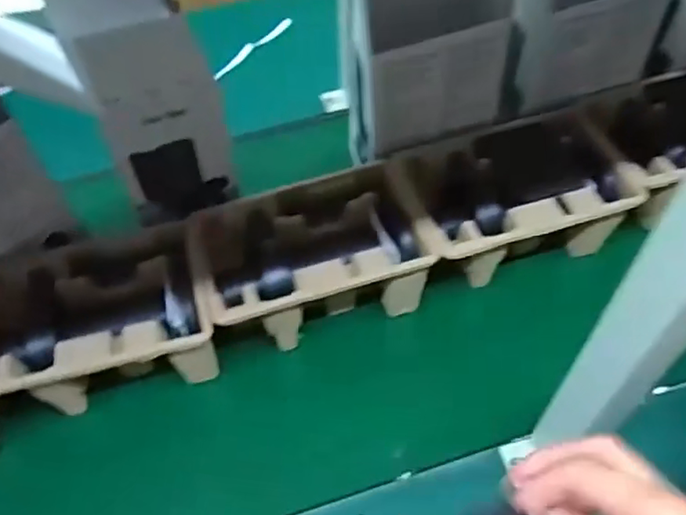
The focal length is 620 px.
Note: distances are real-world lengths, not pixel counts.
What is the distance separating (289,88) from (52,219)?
1.728ft

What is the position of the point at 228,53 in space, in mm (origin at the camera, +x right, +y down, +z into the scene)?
(-179, -319, 964)

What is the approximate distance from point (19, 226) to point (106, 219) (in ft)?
0.289

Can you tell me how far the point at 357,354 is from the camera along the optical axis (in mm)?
759

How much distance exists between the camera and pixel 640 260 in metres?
0.367

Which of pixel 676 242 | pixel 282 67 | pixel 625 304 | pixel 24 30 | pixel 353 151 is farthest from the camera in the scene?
pixel 282 67

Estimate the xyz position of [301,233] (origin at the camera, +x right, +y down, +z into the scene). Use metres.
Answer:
(-0.044, -0.026, 0.654)

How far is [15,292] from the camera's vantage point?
60.2cm

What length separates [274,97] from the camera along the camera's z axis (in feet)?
3.405

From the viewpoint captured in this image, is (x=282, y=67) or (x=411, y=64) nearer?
(x=411, y=64)

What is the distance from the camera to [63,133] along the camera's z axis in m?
0.599

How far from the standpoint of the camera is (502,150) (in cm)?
67.6

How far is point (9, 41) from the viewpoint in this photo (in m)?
0.548

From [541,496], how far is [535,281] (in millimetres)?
484

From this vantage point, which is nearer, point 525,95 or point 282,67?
point 525,95

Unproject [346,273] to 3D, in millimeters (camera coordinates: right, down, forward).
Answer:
(4, 16, 593)

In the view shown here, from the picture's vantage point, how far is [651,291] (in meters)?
0.366

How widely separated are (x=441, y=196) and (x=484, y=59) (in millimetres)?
148

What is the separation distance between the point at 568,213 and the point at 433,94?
0.611 ft

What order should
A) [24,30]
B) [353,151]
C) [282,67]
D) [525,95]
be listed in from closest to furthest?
[24,30]
[525,95]
[353,151]
[282,67]

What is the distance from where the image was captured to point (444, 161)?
67.5 centimetres

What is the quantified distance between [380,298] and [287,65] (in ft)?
1.689

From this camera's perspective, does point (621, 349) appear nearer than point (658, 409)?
Yes
